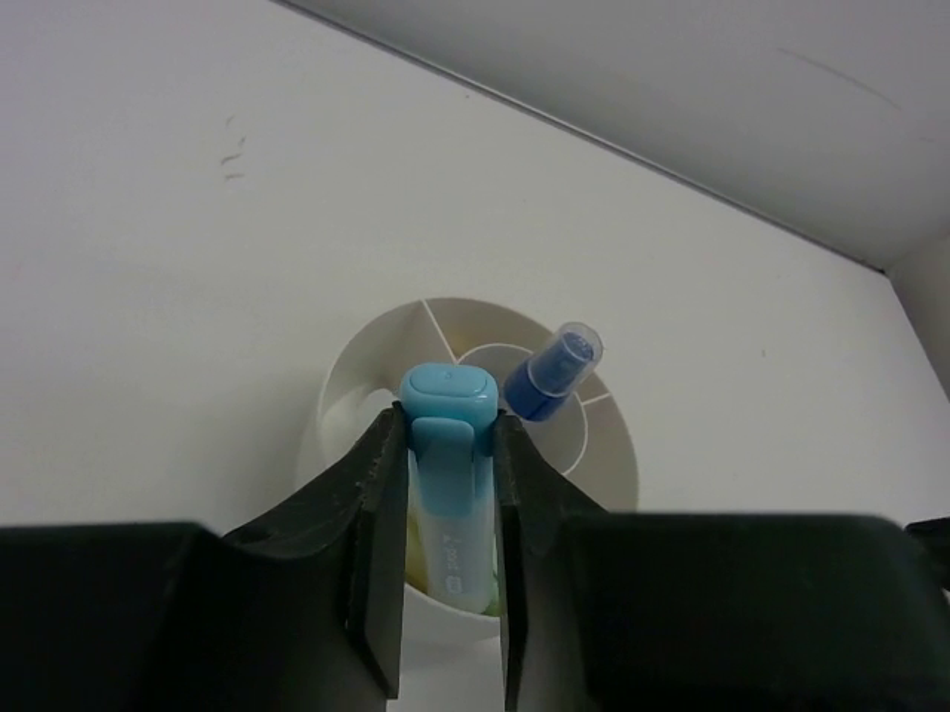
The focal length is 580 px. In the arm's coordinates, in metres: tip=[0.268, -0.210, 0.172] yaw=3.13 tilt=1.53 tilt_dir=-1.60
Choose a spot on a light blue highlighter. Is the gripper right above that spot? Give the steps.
Light blue highlighter: pixel (450, 401)
Going straight down, the gripper lands at: (454, 428)
Gap right in the picture ≈ -0.005 m
Gap up in the picture ≈ 0.002 m
Picture right, in the arm's axes = (cos(yaw), sin(yaw)) = (cos(3.13), sin(3.13)) = (-1.000, 0.012)
Picture up, in the arm's axes = (-sin(yaw), cos(yaw)) = (-0.012, -1.000)
Move = gap right × picture right + gap up × picture up = -0.005 × (-1.000, 0.012) + 0.002 × (-0.012, -1.000) = (0.005, -0.002) m
Goal = tip + move = (0.268, -0.210) + (0.005, -0.002) = (0.273, -0.212) m
Length of the move = √(0.005² + (-0.002)²) = 0.005 m
Lined up (within 0.02 m)? 0.005 < 0.02, so yes
